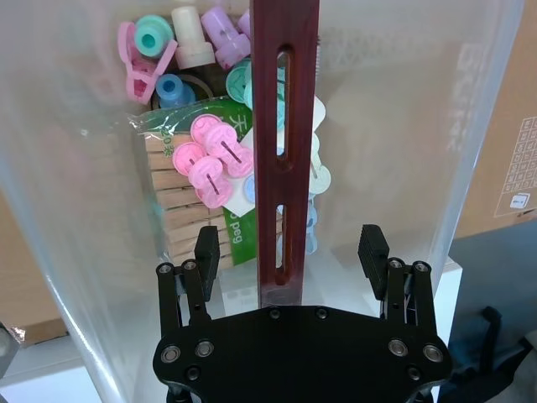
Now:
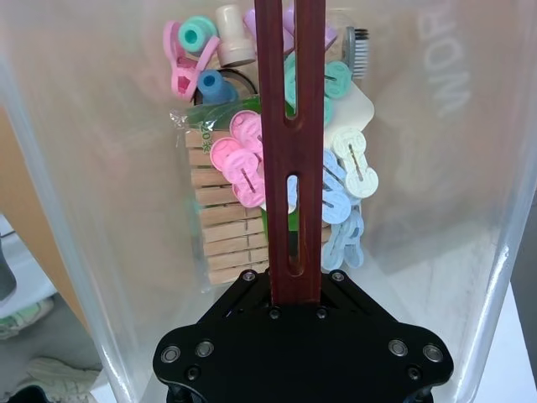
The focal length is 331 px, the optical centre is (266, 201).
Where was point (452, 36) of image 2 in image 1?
[490, 72]
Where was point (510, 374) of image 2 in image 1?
hidden
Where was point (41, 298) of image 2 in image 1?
out of view
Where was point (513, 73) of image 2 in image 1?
[522, 123]
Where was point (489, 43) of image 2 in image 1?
[516, 88]
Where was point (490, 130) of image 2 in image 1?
[484, 172]
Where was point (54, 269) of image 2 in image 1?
out of view
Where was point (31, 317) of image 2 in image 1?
out of view
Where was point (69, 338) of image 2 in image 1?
out of view
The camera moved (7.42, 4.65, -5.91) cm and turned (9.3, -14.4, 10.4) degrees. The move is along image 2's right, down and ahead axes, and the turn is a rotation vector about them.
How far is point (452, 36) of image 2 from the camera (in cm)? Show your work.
Same point in image 1: (490, 72)
Lens distortion: small
Without the rotation = (490, 72) rotated by (-9.3, 14.4, -10.4) degrees = (587, 58)
Shift in x = 587 - 452 = 135 px
Pixels from centre = 587 - 266 = 321 px
Depth = (focal length * move right - pixels from centre * move ahead) / shift = (331 * 7.42 - 321 * (-5.91)) / 135 = (2456.02 - (-1897.11)) / 135 = 4353.13 / 135 = 32.2 cm
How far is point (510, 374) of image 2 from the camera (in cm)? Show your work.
Same point in image 1: hidden, so can't triangulate
Estimated depth ~ 39.9 cm
